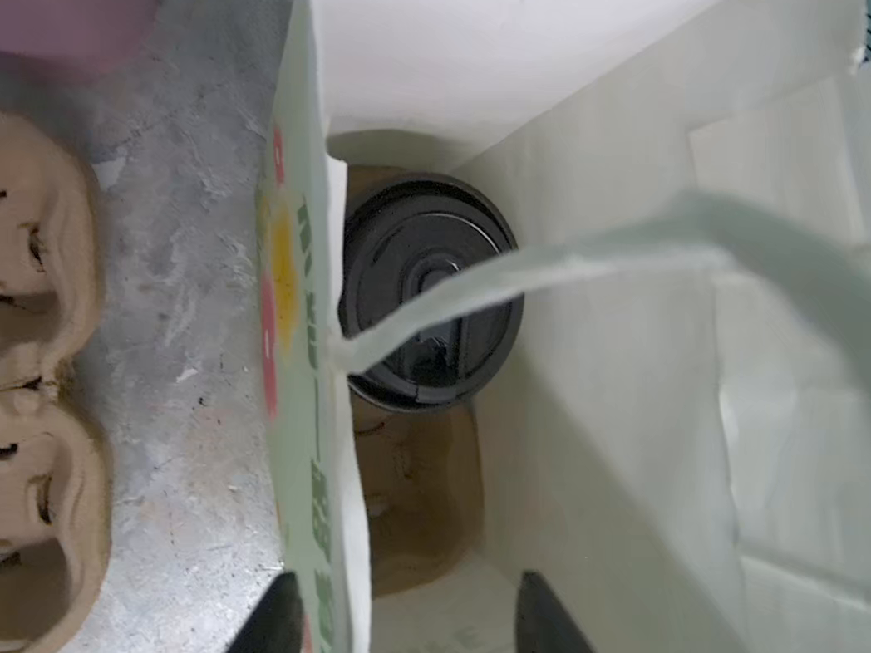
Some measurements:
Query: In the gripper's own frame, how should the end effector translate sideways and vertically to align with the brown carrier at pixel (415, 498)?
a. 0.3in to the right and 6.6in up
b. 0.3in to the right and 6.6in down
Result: b. 0.3in to the right and 6.6in down
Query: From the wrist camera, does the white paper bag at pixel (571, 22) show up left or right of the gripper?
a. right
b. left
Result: a. right
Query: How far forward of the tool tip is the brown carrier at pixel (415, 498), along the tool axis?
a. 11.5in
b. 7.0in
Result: b. 7.0in
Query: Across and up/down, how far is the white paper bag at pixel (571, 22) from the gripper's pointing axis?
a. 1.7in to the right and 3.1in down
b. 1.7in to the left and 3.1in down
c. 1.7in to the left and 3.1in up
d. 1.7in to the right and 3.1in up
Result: d. 1.7in to the right and 3.1in up
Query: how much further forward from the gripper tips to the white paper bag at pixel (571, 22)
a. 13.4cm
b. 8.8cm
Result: b. 8.8cm
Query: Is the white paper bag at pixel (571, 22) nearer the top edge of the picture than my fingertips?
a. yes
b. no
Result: a. yes
